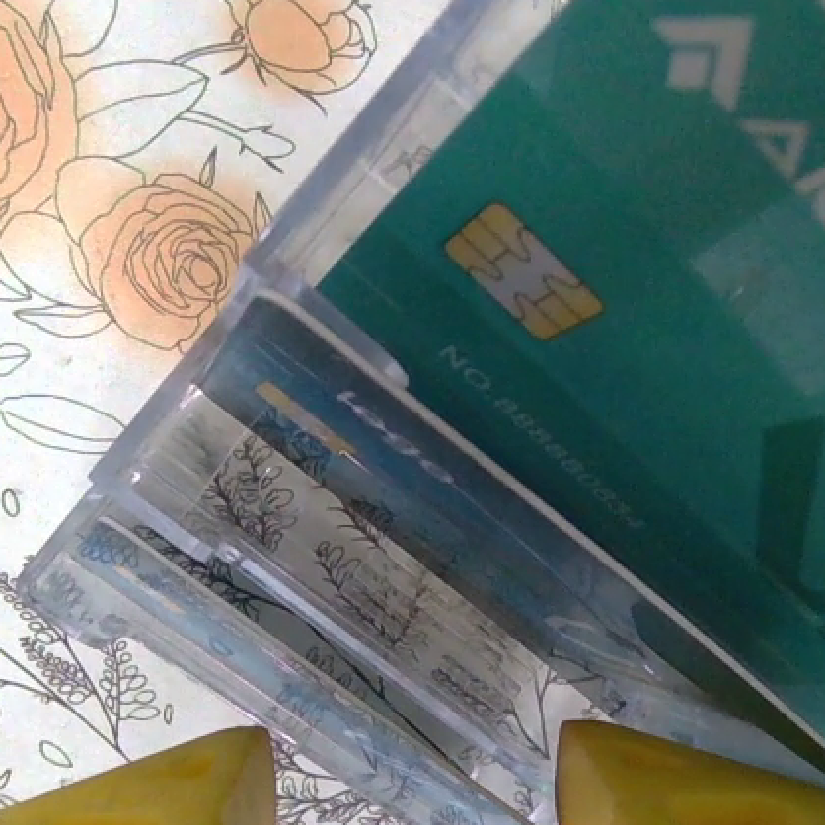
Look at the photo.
Operator: In a re-render with exponential distance fog, which would show weaker contrast, the blue card at (362, 419) or the teal card at (717, 330)?
A. the blue card B. the teal card
Robot: A.
Operator: A robot ignoring depth compares the image sizes of the teal card at (717, 330) and the blue card at (362, 419). Would it underestimate or overestimate the true size of the blue card at (362, 419) relative to the teal card at (717, 330)?
A. overestimate B. underestimate
Robot: B.
Operator: For someone opposite the camera, to bring the blue card at (362, 419) closer to the teal card at (717, 330), should I say move it to your right or left?
A. right B. left
Robot: B.
